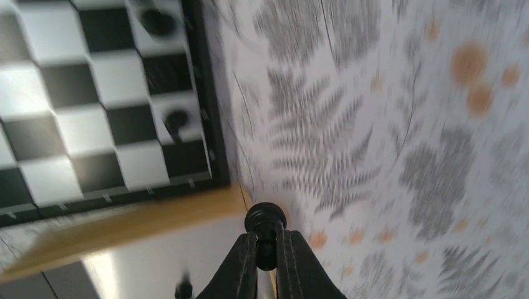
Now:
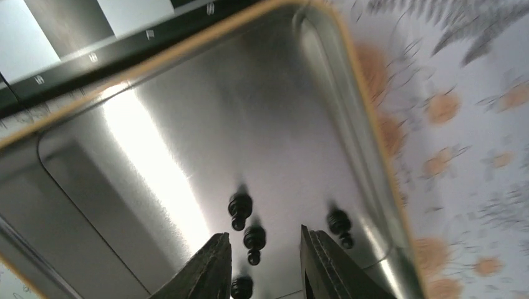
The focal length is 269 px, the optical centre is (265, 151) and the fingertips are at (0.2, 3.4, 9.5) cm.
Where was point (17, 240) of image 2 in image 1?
out of view
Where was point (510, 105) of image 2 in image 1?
[353, 243]
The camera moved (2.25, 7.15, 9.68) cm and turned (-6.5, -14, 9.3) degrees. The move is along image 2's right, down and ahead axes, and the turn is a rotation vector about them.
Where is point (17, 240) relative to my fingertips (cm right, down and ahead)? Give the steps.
Match in image 1: out of view, so can't triangulate
Depth by eye ≈ 13.3 cm
Right of the camera = (x - centre x) · depth / focal length = (17 - 265) · 13.3 / 269 = -12.3 cm
Down from the camera = (y - centre y) · depth / focal length = (240 - 151) · 13.3 / 269 = 4.4 cm
From the fingertips = (right, down, depth) - fingertips = (-12.3, 4.4, 13.3) - (0.2, 3.4, 9.5) = (-12.5, 1.0, 3.8) cm
Between the fingers? no
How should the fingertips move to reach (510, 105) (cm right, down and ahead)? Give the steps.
Match in image 1: (353, 243)
Lens distortion: small
Without the rotation = (353, 243) rotated by (6.5, 14, -9.3) degrees = (443, 197)
Shift in y = 197 - 105 = 92 px
Pixels from centre = 197 - 151 = 46 px
Depth = (focal length · move down - pixels from centre · move ahead) / shift = (269 · 7.15 - 46 · 9.68) / 92 = (1923.35 - 445.28) / 92 = 1478.07 / 92 = 16.1 cm
Right of the camera ≈ 14.9 cm
Down from the camera ≈ -2.8 cm
From the fingertips = (right, down, depth) - fingertips = (14.9, -2.8, 16.1) - (0.2, 3.4, 9.5) = (14.7, -6.2, 6.6) cm
Between the fingers? no
